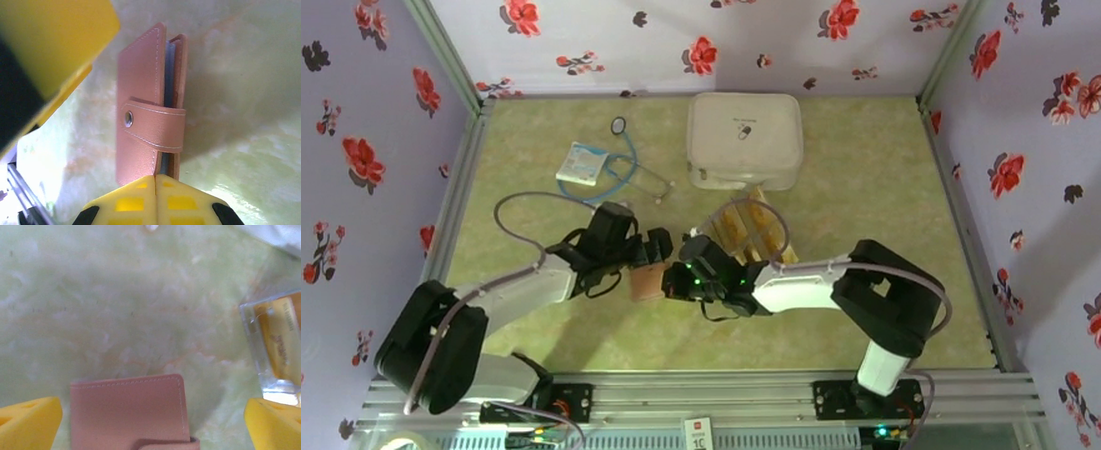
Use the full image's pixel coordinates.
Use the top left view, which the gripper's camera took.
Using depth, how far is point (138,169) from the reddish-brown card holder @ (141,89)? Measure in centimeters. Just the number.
4.7
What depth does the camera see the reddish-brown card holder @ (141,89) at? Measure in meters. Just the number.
0.106
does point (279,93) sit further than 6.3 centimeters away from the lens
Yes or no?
yes
